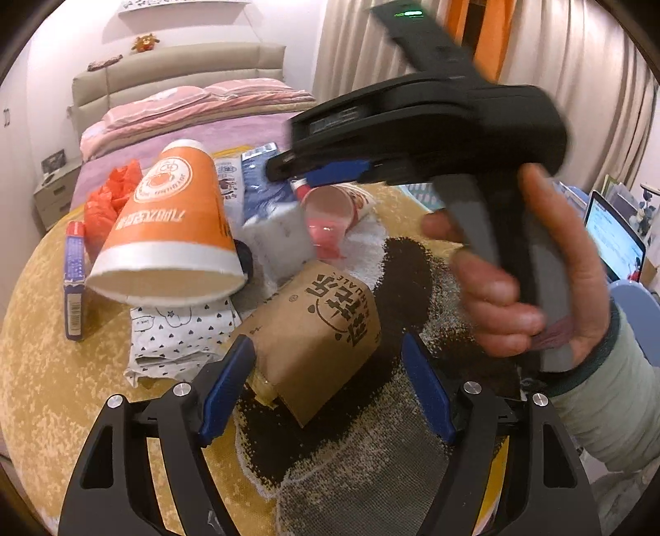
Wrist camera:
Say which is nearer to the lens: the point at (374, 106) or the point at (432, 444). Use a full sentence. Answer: The point at (374, 106) and the point at (432, 444) differ in depth, and the closer of them is the point at (374, 106).
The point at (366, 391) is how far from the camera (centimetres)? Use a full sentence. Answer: Along the camera's viewing axis, the point at (366, 391) is 15.8 cm out.
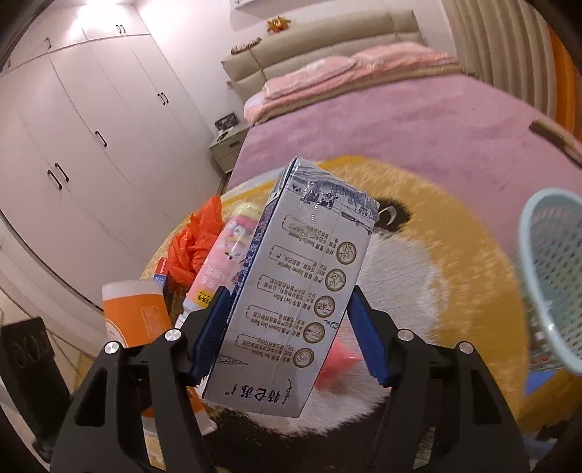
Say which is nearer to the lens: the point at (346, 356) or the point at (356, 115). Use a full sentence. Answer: The point at (346, 356) and the point at (356, 115) differ in depth, and the closer of them is the point at (346, 356).
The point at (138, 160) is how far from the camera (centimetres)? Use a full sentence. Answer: Along the camera's viewing axis, the point at (138, 160) is 113.8 cm out.
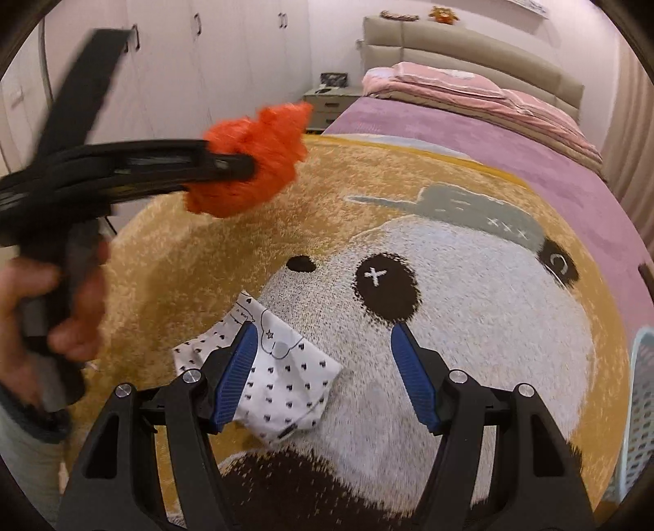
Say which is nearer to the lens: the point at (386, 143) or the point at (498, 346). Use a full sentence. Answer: The point at (386, 143) and the point at (498, 346) differ in depth, and the closer of them is the point at (498, 346).
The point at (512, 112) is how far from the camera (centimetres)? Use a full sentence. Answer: Along the camera's viewing axis, the point at (512, 112) is 93.1 cm out.
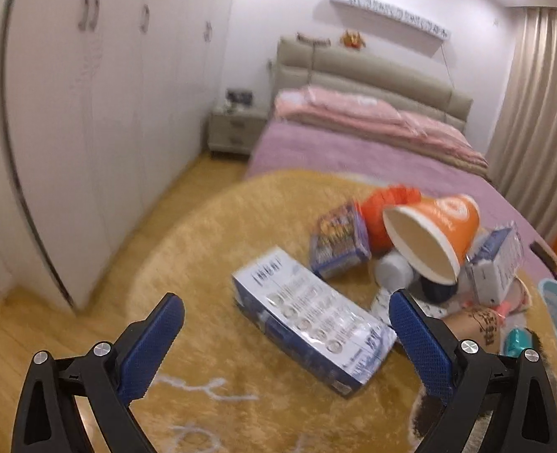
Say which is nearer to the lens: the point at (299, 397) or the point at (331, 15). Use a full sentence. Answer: The point at (299, 397) and the point at (331, 15) differ in depth, and the closer of them is the point at (299, 397).
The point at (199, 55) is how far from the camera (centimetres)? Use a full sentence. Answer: Along the camera's viewing axis, the point at (199, 55) is 147.1 cm out.
